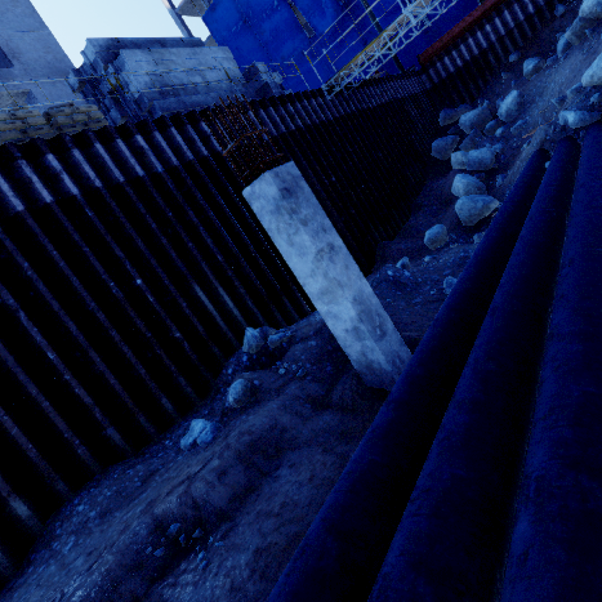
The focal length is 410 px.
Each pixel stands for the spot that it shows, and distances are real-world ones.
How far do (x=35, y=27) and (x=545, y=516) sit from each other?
46013 millimetres

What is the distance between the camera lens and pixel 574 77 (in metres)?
14.1

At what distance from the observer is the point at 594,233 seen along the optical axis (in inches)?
188

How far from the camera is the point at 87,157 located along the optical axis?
28.9 feet

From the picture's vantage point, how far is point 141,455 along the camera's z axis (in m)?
7.50

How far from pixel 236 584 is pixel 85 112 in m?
10.4

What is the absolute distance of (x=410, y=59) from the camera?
92.6 feet

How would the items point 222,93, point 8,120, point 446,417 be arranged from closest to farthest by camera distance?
point 446,417
point 8,120
point 222,93

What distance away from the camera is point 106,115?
1235 centimetres

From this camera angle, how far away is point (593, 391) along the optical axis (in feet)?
8.89

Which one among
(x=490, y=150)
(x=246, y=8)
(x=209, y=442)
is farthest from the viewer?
(x=246, y=8)

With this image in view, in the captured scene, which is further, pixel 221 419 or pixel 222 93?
pixel 222 93

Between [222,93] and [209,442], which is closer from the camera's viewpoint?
[209,442]

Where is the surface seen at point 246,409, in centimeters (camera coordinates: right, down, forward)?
(-84, 175, 696)

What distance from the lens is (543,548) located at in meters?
2.01

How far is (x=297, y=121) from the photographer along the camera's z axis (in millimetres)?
13717

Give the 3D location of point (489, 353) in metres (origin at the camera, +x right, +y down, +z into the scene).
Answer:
(1.82, 0.50, 3.85)

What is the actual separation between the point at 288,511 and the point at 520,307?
11.6ft

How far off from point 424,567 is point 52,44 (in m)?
45.1

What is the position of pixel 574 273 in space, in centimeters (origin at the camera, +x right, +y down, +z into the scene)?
(294, -29, 417)

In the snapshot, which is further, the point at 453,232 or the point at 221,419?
the point at 453,232

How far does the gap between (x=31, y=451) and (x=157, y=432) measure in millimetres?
1923

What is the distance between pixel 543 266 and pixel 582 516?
12.9ft
